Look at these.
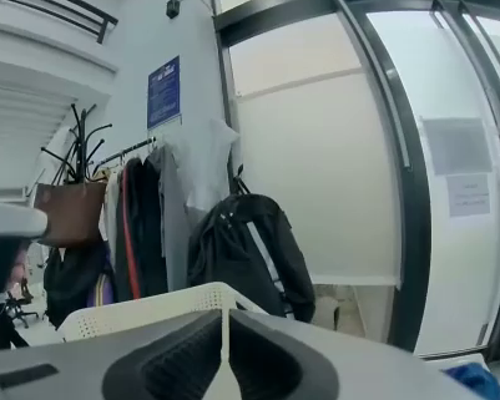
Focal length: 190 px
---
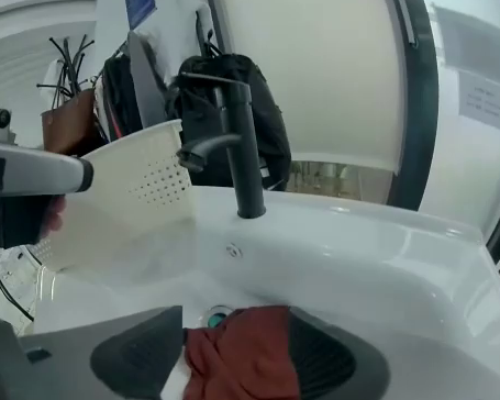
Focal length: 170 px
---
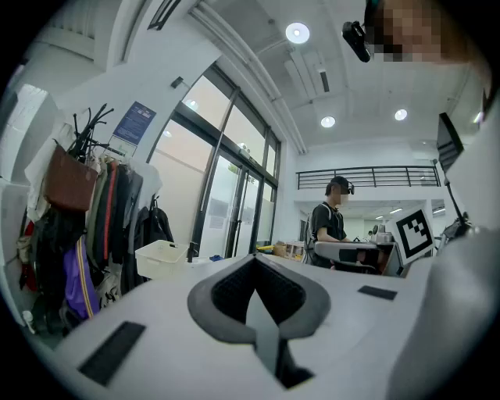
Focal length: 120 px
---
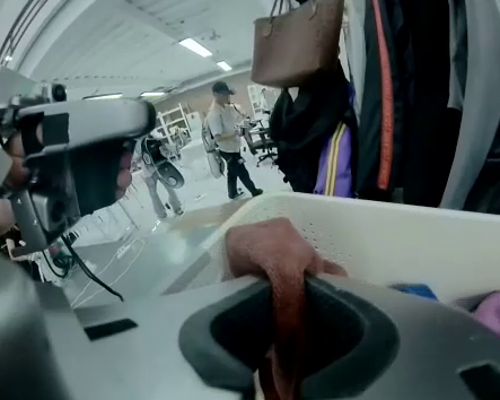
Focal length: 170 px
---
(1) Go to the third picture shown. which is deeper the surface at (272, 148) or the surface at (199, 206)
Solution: The surface at (272, 148).
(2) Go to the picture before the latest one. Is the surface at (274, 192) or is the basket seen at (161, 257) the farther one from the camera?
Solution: The surface at (274, 192).
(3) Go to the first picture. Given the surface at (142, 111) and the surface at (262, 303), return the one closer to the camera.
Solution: The surface at (262, 303).
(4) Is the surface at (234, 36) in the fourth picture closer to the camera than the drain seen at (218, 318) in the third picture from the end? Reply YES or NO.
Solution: NO.
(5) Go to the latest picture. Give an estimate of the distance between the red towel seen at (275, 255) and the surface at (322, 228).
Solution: 76 mm.
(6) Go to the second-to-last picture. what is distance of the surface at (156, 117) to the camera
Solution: 958 mm.
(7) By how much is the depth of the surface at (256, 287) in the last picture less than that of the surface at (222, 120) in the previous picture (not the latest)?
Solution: 2077 mm.
